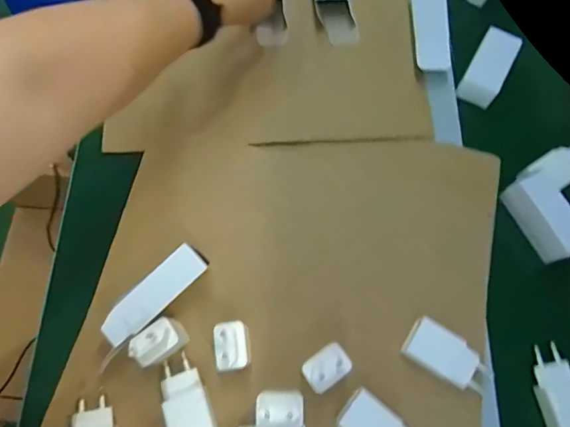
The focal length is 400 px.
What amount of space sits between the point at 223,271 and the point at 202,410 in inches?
6.11

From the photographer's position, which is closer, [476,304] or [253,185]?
[476,304]

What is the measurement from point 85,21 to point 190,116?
20.4cm

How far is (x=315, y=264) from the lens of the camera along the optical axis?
494mm

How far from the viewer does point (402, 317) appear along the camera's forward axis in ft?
1.489

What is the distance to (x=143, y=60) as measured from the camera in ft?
1.009

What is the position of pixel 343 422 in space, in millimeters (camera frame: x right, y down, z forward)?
(51, 182, 351)

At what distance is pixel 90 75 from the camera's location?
274 millimetres

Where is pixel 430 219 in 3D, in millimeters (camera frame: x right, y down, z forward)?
(173, 7, 478)

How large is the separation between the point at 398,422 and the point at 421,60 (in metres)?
0.393

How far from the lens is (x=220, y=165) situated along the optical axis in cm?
47.5

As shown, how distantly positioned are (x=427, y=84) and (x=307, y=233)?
0.765 feet

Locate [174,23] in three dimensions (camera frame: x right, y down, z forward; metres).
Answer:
(-0.088, -0.151, 0.322)

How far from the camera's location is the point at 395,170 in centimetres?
48.9

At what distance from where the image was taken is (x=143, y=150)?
0.467 metres

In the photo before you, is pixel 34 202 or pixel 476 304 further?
pixel 34 202

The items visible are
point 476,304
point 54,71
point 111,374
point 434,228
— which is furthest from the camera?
point 434,228

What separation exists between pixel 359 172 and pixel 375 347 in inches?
8.03

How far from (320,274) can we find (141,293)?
0.211 meters

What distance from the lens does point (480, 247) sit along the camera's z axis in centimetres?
45.0

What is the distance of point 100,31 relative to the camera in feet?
0.916

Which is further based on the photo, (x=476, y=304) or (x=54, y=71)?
(x=476, y=304)

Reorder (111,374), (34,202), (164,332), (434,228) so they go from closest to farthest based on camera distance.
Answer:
1. (164,332)
2. (111,374)
3. (434,228)
4. (34,202)
